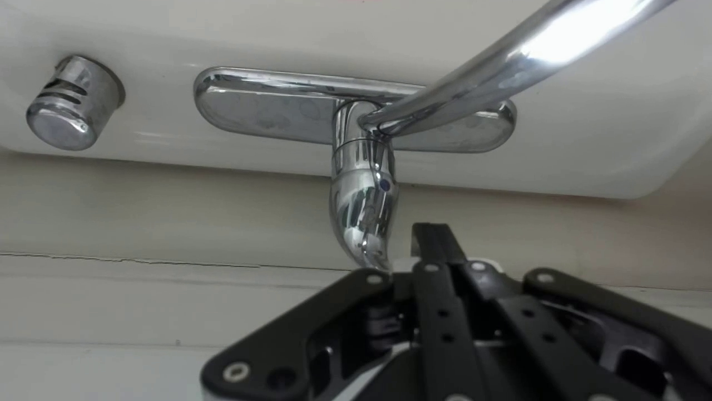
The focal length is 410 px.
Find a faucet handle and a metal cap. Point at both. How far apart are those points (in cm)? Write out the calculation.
Faucet handle: pixel (364, 220), depth ≈ 24.0 cm
Metal cap: pixel (75, 105), depth ≈ 27.7 cm
Gap in the image plane ≈ 21.0 cm
Depth gap = 27.7 − 24.0 = 3.7 cm
Straight-line distance = √(gap in the image plane² + depth gap²) = √(21.0² + 3.7²) = 21.3 cm
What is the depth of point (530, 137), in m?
0.354
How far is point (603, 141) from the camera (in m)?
0.360
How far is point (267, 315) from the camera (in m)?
0.344
